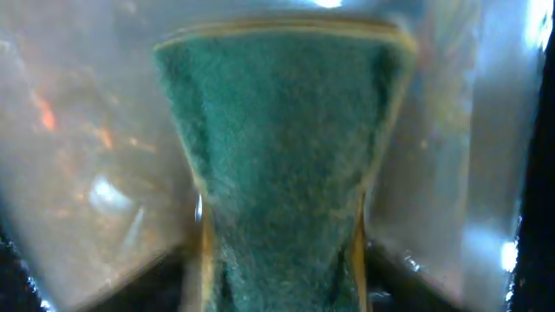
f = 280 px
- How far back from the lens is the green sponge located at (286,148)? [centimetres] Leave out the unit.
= 7.0
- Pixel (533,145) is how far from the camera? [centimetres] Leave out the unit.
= 7.8
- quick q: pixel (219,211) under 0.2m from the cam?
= yes
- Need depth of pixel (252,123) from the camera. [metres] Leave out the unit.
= 0.069
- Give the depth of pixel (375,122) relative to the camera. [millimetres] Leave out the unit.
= 74
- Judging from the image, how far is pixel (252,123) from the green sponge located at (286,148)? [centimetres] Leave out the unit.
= 1.0
